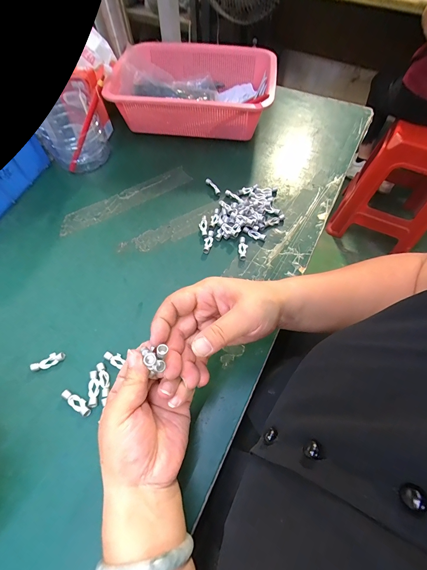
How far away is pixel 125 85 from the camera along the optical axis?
1.654 feet

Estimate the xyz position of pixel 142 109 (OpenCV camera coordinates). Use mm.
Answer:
(-123, -305, 463)

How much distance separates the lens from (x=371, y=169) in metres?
1.050

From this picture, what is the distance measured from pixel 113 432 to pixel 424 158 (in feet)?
4.165

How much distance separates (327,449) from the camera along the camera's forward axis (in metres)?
0.154

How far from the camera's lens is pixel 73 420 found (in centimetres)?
28.2

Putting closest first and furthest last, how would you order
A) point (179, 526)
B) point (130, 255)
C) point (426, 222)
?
point (179, 526) < point (130, 255) < point (426, 222)

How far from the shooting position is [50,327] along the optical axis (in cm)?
33.5

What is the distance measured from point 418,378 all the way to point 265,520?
0.400 feet

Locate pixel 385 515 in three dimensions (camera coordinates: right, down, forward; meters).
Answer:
(0.078, 0.105, 0.121)

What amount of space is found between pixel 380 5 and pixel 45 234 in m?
1.257

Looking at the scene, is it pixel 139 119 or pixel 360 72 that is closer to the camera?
pixel 139 119

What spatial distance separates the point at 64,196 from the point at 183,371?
0.390m

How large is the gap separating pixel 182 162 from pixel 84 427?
0.433 meters

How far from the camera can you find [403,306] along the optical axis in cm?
21.7

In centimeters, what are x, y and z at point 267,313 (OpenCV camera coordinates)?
(4.5, 2.4, 22.4)

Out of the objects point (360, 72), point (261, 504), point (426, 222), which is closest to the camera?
point (261, 504)

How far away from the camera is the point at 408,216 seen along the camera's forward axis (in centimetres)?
149.4

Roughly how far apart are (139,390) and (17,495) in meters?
0.175

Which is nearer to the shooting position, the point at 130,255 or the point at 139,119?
the point at 130,255

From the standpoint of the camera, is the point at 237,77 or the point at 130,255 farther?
the point at 237,77

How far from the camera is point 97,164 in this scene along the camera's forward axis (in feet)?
1.592

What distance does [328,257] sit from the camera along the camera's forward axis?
4.196 feet
